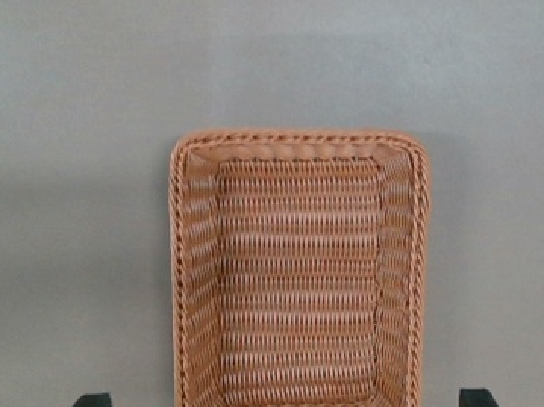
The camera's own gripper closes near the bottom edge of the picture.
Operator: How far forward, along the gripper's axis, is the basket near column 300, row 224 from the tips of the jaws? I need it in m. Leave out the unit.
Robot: 0.445
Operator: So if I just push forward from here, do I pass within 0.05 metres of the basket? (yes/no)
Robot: yes
